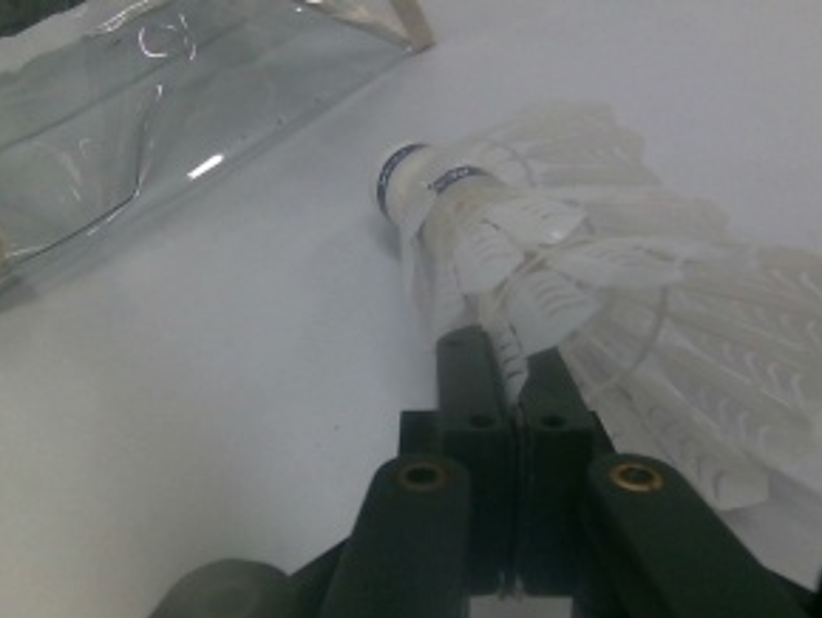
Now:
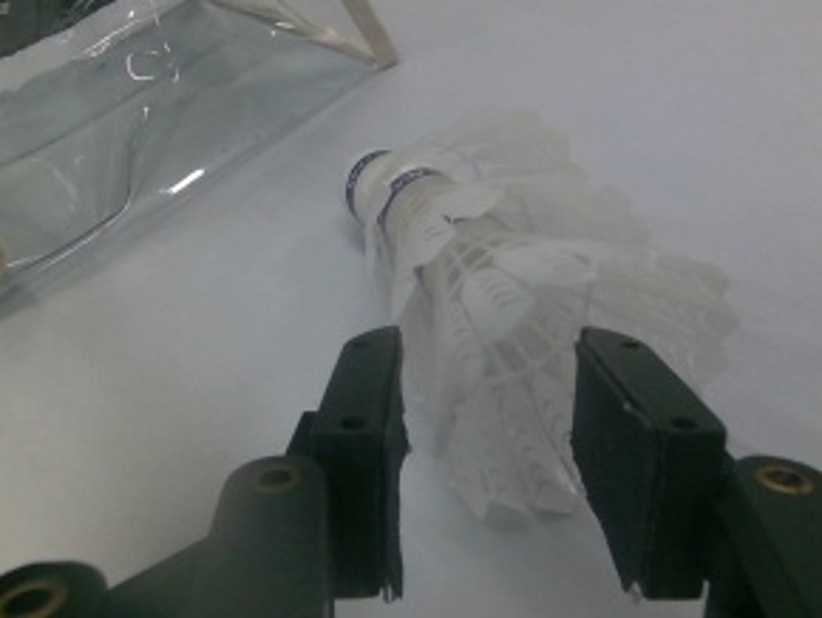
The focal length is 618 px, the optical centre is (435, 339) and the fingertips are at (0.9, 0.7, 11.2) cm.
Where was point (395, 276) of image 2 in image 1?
[435, 284]
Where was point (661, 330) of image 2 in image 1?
[757, 346]
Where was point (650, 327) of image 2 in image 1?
[741, 343]
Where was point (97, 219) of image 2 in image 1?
[104, 208]
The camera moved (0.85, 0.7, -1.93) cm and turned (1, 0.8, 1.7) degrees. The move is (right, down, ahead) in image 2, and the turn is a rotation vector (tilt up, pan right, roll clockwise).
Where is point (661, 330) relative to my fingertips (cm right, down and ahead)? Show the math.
Same point in image 1: (757, 346)
Lens distortion: small
Without the rotation = (757, 346) rotated by (-1, -0.8, -1.7) degrees = (746, 347)
Disparity in x = 746 - 661 = 85 px
Pixels from centre = 746 - 435 = 311 px
Depth = (focal length × move right - pixels from centre × move ahead) / disparity = (618 × 0.85 - 311 × (-1.93)) / 85 = (525.3 - (-600.23)) / 85 = 1125.53 / 85 = 13.2 cm
Right of the camera = (x - centre x) × depth / focal length = (661 - 435) × 13.2 / 618 = 4.8 cm
Down from the camera = (y - centre y) × depth / focal length = (330 - 339) × 13.2 / 618 = -0.2 cm
From the fingertips = (right, down, depth) - fingertips = (4.8, -0.2, 13.2) - (0.9, 0.7, 11.2) = (3.9, -0.9, 2.0) cm
Would the fingertips close on that exact spot? no
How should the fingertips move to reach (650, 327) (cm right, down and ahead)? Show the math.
Same point in image 1: (741, 343)
Lens distortion: small
Without the rotation = (741, 343) rotated by (-1, -0.8, -1.7) degrees = (731, 345)
Disparity in x = 731 - 650 = 81 px
Pixels from centre = 731 - 435 = 296 px
Depth = (focal length × move right - pixels from centre × move ahead) / disparity = (618 × 0.85 - 296 × (-1.93)) / 81 = (525.3 - (-571.28)) / 81 = 1096.58 / 81 = 13.5 cm
Right of the camera = (x - centre x) × depth / focal length = (650 - 435) × 13.5 / 618 = 4.7 cm
Down from the camera = (y - centre y) × depth / focal length = (327 - 339) × 13.5 / 618 = -0.3 cm
From the fingertips = (right, down, depth) - fingertips = (4.7, -0.3, 13.5) - (0.9, 0.7, 11.2) = (3.8, -1.0, 2.3) cm
Would the fingertips close on that exact spot? no
